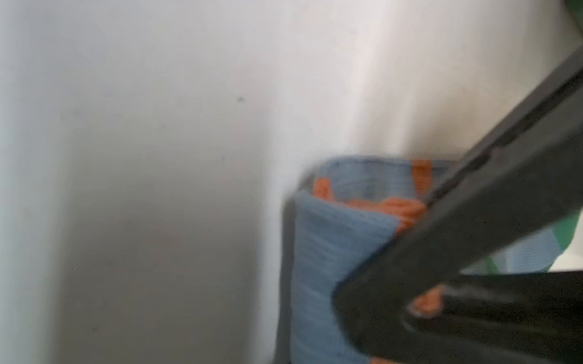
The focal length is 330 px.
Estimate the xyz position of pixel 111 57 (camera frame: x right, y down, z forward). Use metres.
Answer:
(-0.033, -0.022, 0.065)

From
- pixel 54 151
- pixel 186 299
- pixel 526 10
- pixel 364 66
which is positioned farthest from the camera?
pixel 526 10

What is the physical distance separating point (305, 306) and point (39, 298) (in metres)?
0.054

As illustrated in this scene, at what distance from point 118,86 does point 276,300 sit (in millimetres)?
68

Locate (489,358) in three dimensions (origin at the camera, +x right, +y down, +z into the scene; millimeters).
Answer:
(38, 32, 59)

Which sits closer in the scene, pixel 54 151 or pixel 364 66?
pixel 54 151

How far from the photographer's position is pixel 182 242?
0.260 ft

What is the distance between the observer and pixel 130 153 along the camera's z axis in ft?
0.227

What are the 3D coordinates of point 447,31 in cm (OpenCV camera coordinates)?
(6.3, -5.7, 12.8)

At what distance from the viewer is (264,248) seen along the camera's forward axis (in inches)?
3.69

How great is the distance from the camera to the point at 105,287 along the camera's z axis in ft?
0.234

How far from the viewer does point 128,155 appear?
6.9cm

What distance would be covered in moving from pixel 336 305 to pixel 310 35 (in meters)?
0.066

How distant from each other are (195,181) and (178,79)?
21mm

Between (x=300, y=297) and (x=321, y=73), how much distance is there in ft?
0.190

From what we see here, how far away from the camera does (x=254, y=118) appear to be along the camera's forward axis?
84mm

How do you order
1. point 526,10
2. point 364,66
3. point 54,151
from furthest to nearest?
1. point 526,10
2. point 364,66
3. point 54,151

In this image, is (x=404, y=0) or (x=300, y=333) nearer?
(x=300, y=333)

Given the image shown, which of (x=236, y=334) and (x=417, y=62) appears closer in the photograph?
(x=236, y=334)

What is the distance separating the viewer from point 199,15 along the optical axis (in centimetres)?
7.2

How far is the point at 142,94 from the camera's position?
0.069m

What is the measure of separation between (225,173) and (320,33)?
0.045 m

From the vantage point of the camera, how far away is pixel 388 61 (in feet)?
0.360
